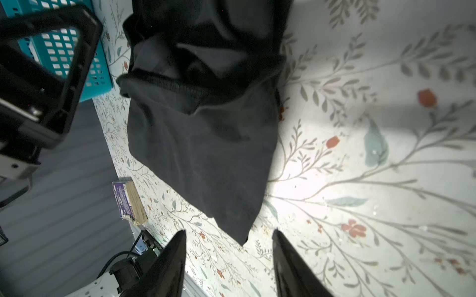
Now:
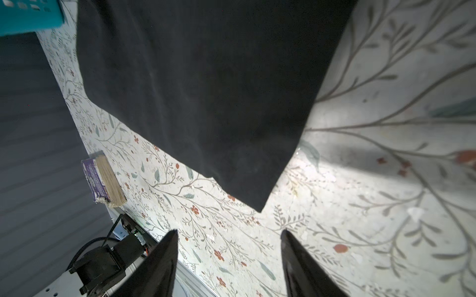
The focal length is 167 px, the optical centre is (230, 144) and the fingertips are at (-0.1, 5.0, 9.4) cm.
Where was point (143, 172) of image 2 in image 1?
[163, 199]
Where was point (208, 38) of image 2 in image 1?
[207, 148]
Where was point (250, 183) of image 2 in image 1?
[235, 225]
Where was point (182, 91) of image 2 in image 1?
[192, 168]
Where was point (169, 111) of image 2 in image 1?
[185, 176]
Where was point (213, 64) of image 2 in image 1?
[210, 161]
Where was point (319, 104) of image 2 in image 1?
[273, 182]
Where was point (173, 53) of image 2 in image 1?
[188, 146]
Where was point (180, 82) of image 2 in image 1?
[191, 161]
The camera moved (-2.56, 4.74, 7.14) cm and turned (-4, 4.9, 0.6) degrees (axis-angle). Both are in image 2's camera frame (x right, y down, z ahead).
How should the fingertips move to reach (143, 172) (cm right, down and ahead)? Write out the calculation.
Same point in image 1: (163, 199)
Lens distortion: small, but non-square pixels can throw off triangulation
Depth ≈ 30.7 cm
Right of the camera ≈ -16.0 cm
Down from the camera ≈ 4.7 cm
From the fingertips = (right, down, depth) - fingertips = (-16.0, 4.7, 30.7) - (-0.1, 5.0, 9.4) = (-15.9, -0.3, 21.3) cm
Between the fingers? no
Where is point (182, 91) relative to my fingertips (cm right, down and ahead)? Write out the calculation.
Same point in image 1: (192, 168)
Lens distortion: small, but non-square pixels can throw off triangulation
Depth ≈ 12.2 cm
Right of the camera ≈ -3.5 cm
Down from the camera ≈ -3.7 cm
From the fingertips = (right, down, depth) - fingertips = (-3.5, -3.7, 12.2) - (-0.1, 5.0, 9.4) = (-3.4, -8.7, 2.8) cm
Between the fingers? no
